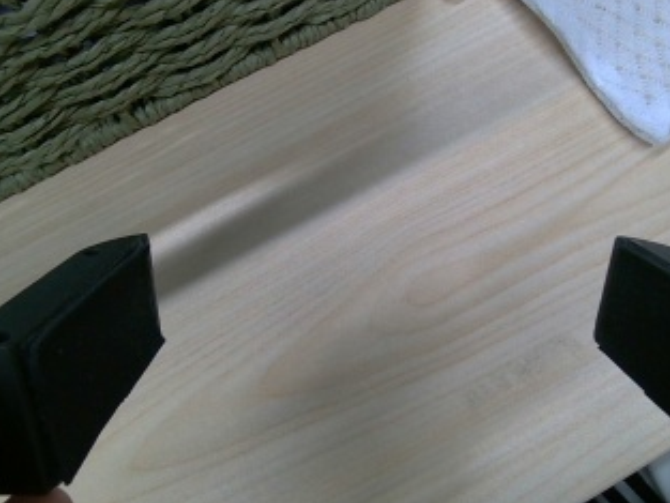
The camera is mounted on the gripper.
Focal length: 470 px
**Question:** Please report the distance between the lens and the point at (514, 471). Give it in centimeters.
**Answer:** 13 cm

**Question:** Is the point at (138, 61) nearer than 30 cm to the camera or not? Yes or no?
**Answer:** yes

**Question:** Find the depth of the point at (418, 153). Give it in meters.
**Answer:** 0.15 m

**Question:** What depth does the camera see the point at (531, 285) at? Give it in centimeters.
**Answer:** 14 cm

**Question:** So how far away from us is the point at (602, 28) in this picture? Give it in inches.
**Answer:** 6 in

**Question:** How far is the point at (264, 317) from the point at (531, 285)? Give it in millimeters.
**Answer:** 83 mm

